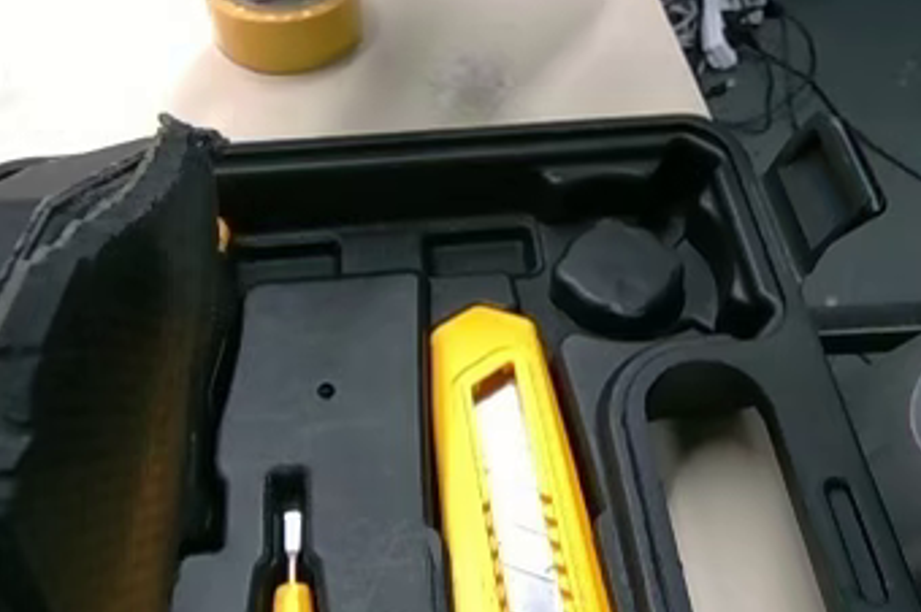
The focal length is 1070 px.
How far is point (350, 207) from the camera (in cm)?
28.5
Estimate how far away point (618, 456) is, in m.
0.23
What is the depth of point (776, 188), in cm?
26.6
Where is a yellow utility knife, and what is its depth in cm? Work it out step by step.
Pixel: (532, 559)
Edges: (451, 573), (591, 541)
Span in the image = sqrt((591 - 451)^2 + (573 - 541)^2) = 144 px
Physical span ≈ 2.9 cm
Depth = focal length * physical span / span in the image = 1070 * 2.9 / 144 = 21.5 cm
